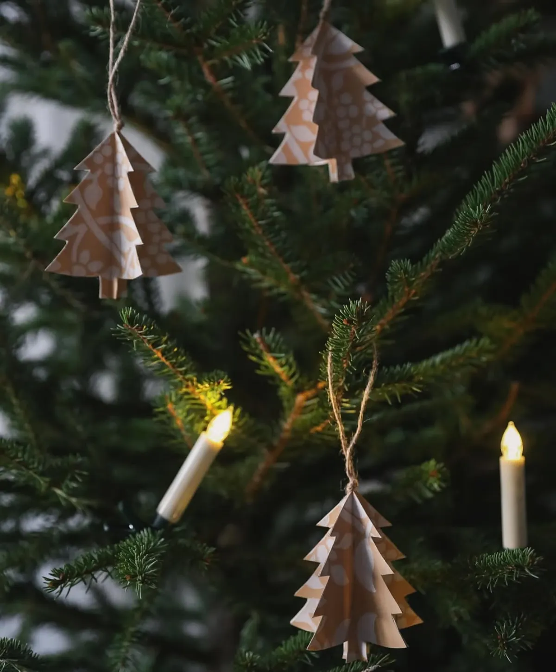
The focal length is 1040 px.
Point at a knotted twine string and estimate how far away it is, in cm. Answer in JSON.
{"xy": [340, 424], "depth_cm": 51.6}
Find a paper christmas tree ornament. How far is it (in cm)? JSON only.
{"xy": [115, 222], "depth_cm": 55.9}
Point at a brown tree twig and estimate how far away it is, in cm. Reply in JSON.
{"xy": [283, 264], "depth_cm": 59.9}
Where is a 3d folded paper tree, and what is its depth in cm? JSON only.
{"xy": [355, 585], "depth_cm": 52.3}
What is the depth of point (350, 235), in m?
0.666
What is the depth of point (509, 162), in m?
0.532
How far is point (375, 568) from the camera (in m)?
0.519
